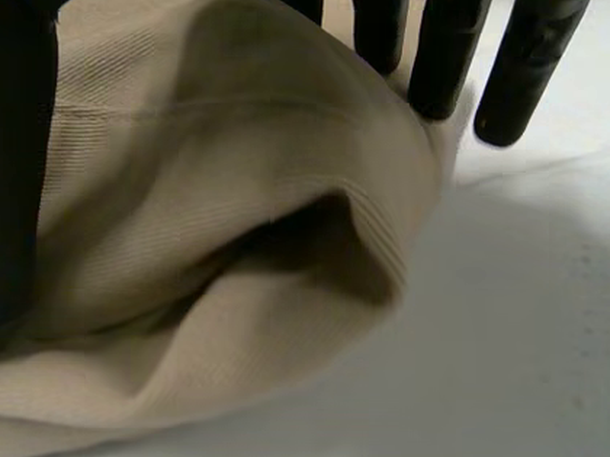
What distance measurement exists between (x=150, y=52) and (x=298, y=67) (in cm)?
2.9

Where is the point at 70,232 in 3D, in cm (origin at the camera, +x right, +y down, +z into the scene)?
(-4.5, 0.1, 10.6)

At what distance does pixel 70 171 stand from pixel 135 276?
0.02m

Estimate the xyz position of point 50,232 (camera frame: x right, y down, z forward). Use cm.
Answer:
(-4.9, 0.1, 10.7)

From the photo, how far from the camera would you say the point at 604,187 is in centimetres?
33.7

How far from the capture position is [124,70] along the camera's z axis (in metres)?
0.11

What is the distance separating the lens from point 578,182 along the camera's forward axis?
0.34 meters

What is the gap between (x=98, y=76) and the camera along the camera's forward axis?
0.356ft

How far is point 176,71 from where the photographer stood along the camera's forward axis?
0.11 meters

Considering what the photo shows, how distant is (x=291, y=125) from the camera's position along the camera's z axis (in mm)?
102

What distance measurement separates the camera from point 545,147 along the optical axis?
1.222 feet

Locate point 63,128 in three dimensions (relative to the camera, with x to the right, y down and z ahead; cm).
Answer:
(-4.6, -1.9, 10.7)

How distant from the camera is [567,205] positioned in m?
0.33

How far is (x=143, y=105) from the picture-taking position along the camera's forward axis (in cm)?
10.8
